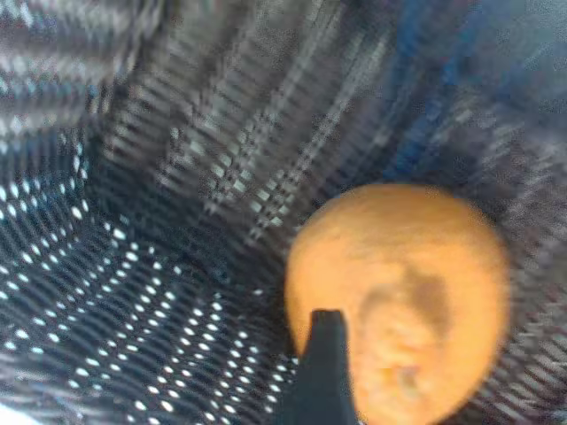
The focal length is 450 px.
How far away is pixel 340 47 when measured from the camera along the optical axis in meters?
0.227

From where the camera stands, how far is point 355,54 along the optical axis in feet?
0.743

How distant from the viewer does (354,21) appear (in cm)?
22.2

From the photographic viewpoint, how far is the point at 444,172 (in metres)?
0.232

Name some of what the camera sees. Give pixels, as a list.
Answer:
- orange (403,302)

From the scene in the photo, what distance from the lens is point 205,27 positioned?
0.759ft
